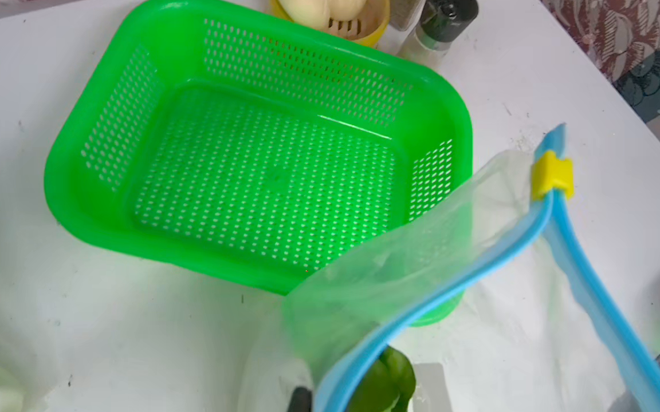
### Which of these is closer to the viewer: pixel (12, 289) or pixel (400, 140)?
pixel (12, 289)

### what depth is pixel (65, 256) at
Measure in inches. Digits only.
14.6

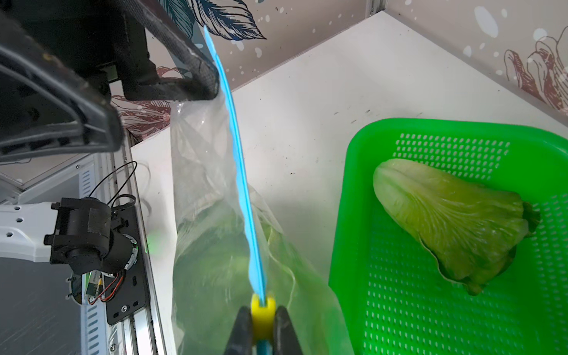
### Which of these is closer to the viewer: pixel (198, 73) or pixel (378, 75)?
pixel (198, 73)

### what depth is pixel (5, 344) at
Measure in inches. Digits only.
16.1

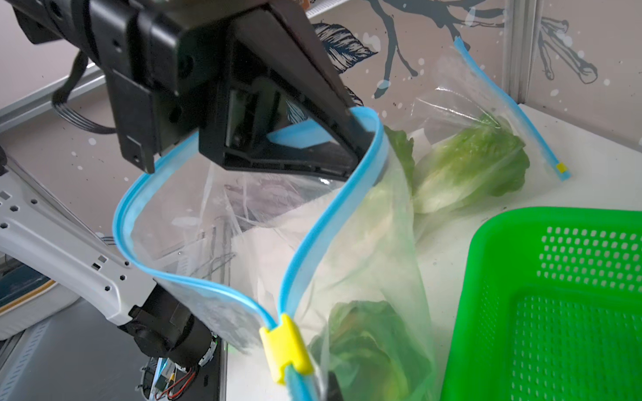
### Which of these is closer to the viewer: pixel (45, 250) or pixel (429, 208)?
pixel (45, 250)

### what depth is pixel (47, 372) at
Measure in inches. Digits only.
21.4

